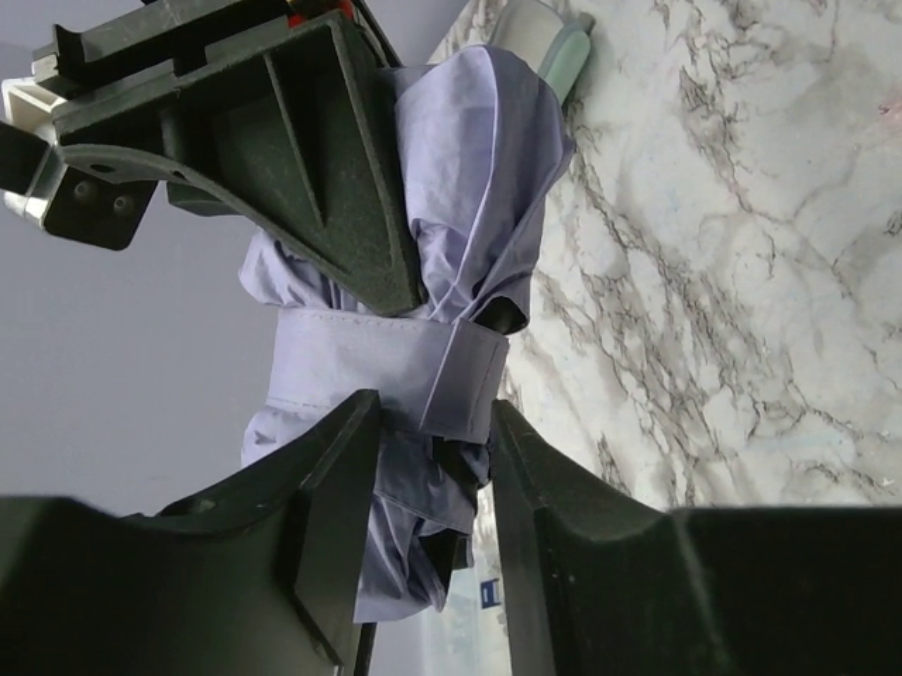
How far ahead of the fingertips, in the direction they point, is the umbrella at (x=484, y=144)? Measure in m. Roughly is fine.
=> 0.05 m
Do I correct left or right to get aligned with the umbrella at (x=484, y=144)?
=> right
Give the distance from the end effector fingertips to the strap at (x=433, y=372). Measure in m. Roughly is fine.
=> 0.01 m
